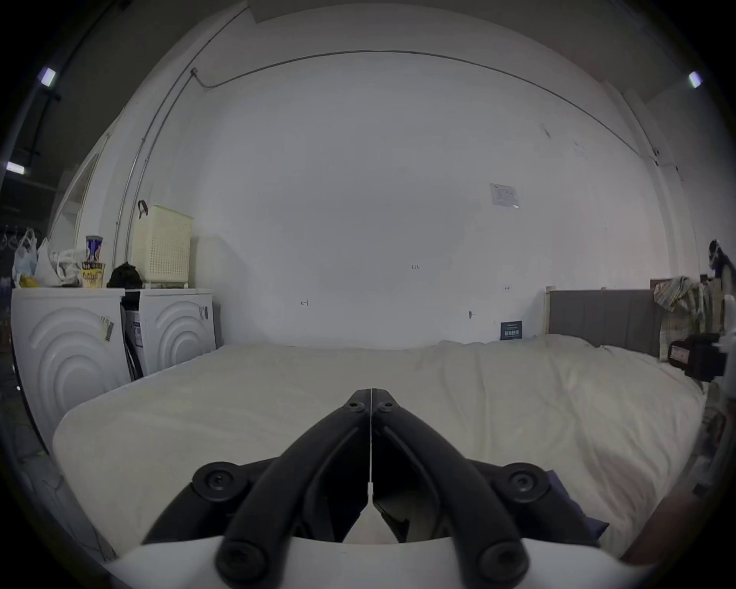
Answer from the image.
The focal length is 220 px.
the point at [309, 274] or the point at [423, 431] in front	the point at [423, 431]
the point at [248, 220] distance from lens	1.26 m
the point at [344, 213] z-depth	1.24 m
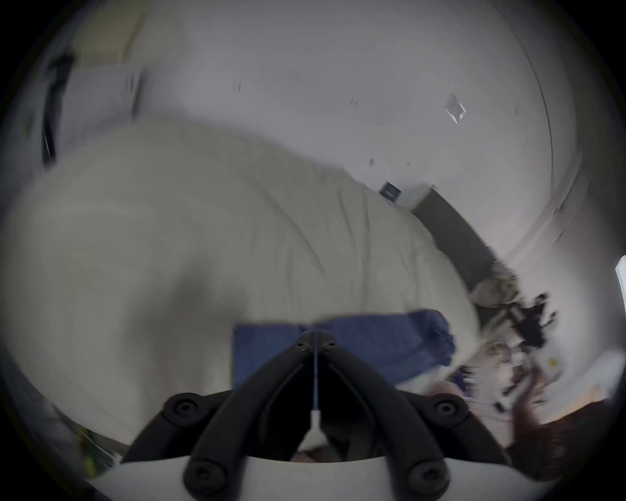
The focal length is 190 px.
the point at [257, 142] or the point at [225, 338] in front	the point at [225, 338]
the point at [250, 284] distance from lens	0.28 m
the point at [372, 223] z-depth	0.69 m
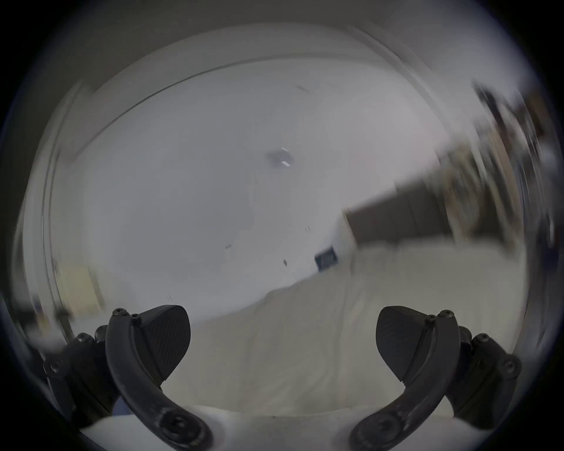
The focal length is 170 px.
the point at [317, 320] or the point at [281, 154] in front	the point at [317, 320]
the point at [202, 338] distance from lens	0.72 m
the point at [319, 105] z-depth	1.56 m
